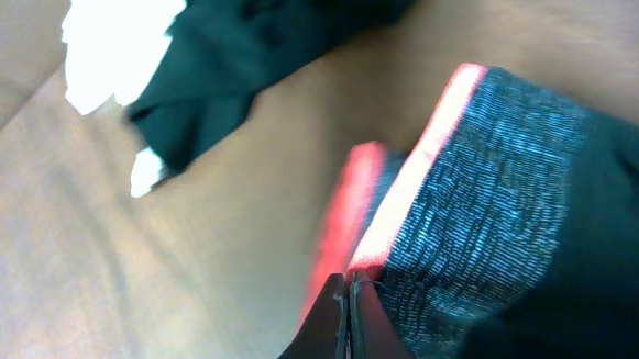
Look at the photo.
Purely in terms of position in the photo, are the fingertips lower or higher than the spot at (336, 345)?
Higher.

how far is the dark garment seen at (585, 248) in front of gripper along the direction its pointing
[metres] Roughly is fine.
0.08 m.

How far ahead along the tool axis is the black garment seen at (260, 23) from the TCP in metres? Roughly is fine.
0.27 m.

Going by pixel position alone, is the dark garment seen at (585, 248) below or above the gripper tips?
Above.

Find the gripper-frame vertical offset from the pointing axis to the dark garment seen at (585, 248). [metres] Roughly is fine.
Down 0.04 m.

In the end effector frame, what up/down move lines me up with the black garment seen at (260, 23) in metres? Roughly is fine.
Up 0.06 m.

